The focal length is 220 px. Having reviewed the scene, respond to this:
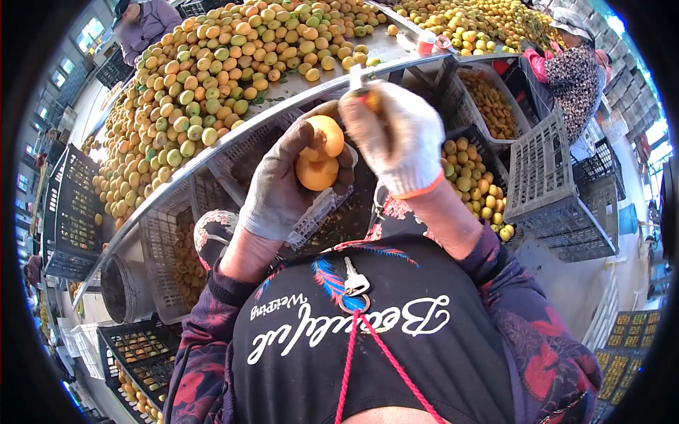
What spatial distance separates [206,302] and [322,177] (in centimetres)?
21.7

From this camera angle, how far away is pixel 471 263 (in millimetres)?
222

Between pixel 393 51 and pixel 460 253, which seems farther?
pixel 393 51

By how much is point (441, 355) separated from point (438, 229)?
0.458 ft

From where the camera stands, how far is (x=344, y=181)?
238 mm

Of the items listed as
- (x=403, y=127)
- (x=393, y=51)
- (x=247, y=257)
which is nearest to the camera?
(x=403, y=127)

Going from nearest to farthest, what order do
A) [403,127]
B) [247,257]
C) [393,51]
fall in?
[403,127]
[247,257]
[393,51]

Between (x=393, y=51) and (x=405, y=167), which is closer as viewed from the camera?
(x=405, y=167)

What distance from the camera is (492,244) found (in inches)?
8.74

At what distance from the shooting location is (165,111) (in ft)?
1.254

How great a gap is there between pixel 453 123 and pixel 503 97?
351 mm

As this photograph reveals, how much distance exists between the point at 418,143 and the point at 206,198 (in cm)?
82.9

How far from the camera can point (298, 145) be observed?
7.77 inches

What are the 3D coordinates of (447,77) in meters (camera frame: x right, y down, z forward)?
(0.454, -0.615, 0.778)

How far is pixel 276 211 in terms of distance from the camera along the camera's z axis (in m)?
0.223

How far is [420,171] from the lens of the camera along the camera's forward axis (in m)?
0.193

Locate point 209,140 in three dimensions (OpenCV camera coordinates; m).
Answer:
(-0.344, -0.175, 0.436)

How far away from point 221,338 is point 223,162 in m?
0.801

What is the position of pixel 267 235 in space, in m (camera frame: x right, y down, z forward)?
(-0.091, 0.027, 0.232)

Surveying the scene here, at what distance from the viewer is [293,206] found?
23.3 cm

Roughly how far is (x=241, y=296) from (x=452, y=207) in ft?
0.848

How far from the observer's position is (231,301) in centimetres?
21.9

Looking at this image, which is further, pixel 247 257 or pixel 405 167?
pixel 247 257
